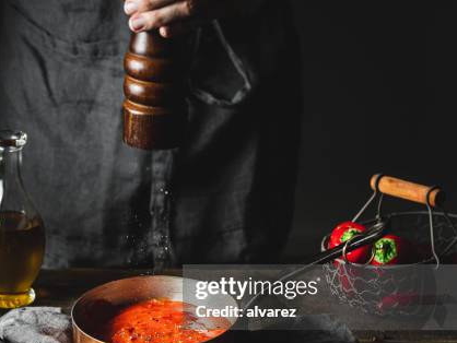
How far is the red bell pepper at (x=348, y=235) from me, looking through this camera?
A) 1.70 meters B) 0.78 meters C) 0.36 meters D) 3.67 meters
A) 1.70 meters
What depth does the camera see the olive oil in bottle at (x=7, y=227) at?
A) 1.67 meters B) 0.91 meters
A) 1.67 meters
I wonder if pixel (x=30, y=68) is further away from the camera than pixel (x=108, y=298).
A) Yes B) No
A) Yes
